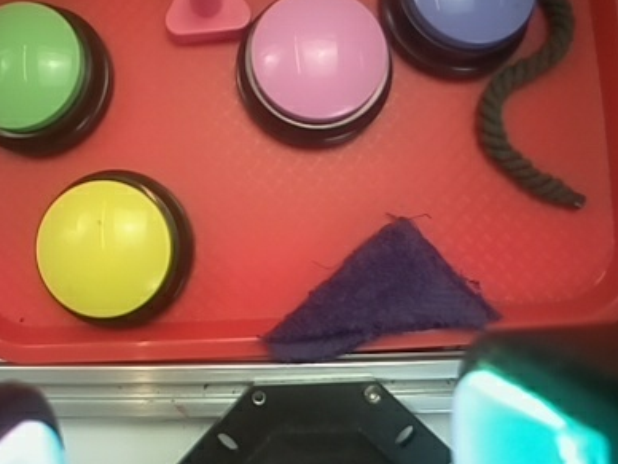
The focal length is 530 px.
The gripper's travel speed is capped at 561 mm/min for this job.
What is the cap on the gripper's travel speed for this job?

The travel speed is capped at 561 mm/min.

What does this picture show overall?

A red tray seen from above holds several colourful dome buttons, a purple cloth, a dark rope and a small pink object, with parts of a gripper at the bottom edge.

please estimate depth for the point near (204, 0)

26.7 centimetres

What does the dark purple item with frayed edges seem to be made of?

It seems to be made of fabric.

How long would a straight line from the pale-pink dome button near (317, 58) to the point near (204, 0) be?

6.7 centimetres

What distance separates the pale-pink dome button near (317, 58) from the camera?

26.8 centimetres

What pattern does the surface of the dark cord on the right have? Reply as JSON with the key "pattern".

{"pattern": "twisted strands"}

